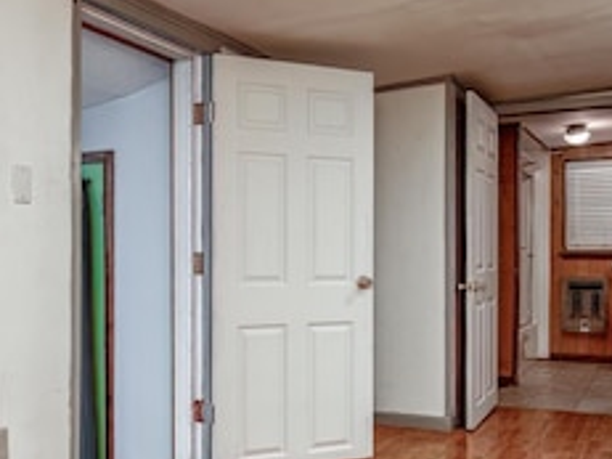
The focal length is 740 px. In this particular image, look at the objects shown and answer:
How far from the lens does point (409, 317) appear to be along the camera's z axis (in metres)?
4.52

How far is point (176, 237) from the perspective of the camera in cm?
350

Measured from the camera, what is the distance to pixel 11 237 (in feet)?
7.64

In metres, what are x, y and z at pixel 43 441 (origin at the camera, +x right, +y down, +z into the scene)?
(-0.89, 0.72, 2.41)

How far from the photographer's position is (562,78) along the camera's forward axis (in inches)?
181

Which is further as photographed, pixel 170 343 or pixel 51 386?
pixel 170 343

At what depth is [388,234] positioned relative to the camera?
4608 mm

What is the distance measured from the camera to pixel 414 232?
14.9 ft

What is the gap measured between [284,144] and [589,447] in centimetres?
227

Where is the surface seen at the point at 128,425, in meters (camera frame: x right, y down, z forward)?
(-0.98, 1.08, 3.97)

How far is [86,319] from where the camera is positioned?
4.37m

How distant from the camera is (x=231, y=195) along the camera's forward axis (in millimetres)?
3446

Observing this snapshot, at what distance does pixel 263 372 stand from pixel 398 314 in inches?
50.6

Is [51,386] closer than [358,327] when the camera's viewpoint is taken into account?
Yes

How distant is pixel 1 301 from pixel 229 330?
4.35 ft

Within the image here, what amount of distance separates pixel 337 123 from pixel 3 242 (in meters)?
1.92

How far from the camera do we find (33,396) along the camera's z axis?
2372 mm

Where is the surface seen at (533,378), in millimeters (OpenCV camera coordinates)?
(1934, 1292, 6518)

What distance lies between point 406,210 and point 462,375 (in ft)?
3.39

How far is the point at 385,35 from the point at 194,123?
1.01 meters
